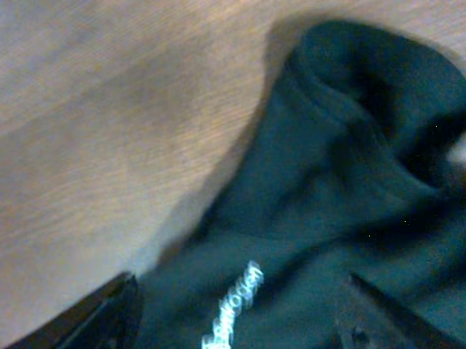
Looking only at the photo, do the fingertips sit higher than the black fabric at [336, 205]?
No
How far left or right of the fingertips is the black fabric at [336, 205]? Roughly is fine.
Right 6cm
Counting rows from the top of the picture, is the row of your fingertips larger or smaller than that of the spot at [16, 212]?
Larger
